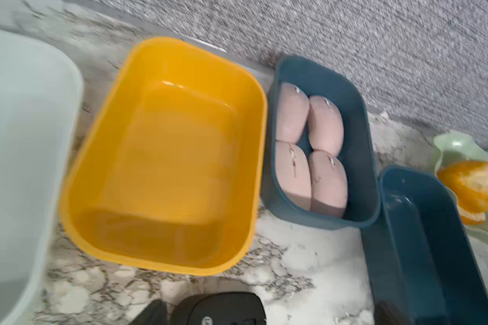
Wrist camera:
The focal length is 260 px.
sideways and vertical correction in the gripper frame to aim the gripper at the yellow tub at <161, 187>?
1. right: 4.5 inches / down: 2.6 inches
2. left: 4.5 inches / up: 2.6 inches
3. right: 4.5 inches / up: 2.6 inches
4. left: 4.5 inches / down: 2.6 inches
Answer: 4
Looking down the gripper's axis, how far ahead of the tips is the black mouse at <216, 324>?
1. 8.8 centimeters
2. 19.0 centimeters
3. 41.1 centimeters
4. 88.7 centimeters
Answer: 1
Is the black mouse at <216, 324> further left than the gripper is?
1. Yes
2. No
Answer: 1
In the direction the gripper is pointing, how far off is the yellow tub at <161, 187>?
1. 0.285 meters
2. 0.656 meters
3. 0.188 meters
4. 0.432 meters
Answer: 3
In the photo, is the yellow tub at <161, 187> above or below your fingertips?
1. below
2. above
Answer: 2
